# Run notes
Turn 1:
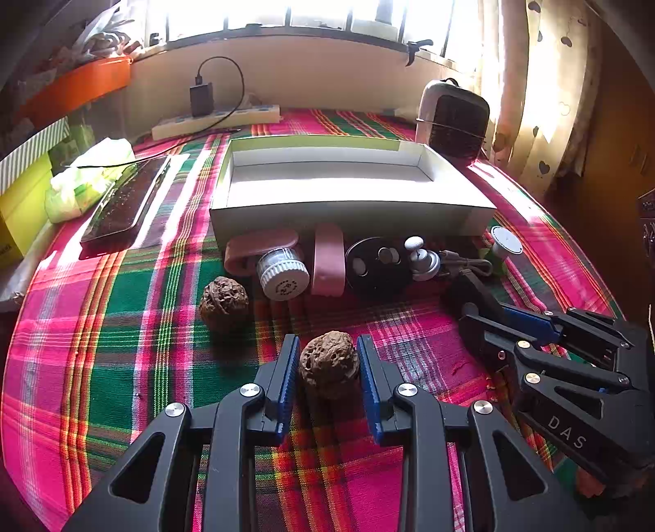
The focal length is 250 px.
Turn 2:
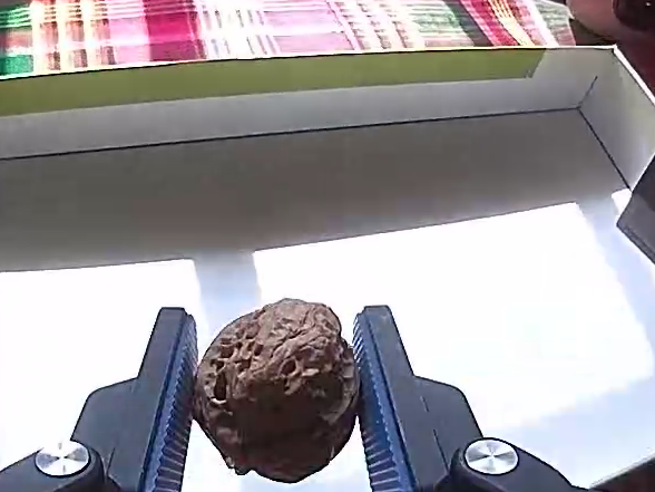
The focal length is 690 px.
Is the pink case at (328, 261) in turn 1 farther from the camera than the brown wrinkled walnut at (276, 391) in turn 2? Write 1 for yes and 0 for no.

1

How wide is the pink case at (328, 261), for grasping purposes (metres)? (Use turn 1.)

0.018 meters.

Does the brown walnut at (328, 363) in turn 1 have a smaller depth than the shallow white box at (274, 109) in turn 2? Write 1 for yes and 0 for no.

1

